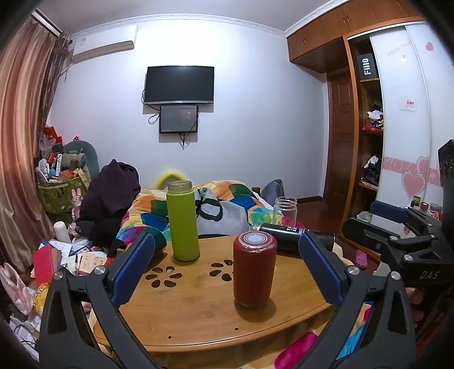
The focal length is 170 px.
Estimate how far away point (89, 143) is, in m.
1.44
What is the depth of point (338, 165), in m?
2.14
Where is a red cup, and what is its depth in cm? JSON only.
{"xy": [254, 268], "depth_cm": 20.6}
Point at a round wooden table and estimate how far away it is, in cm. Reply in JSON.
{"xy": [199, 321], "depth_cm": 20.5}
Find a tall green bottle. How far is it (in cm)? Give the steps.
Pixel: (182, 221)
Edge pixels: (168, 222), (196, 219)
Size in pixels = sqrt((196 - 168)**2 + (222 - 219)**2) = 28 px
Actual size ~ 6.1 cm
Distance from the camera = focal length * actual size / size in pixels = 170 * 6.1 / 28 = 37.0 cm
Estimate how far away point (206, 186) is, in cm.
123.4
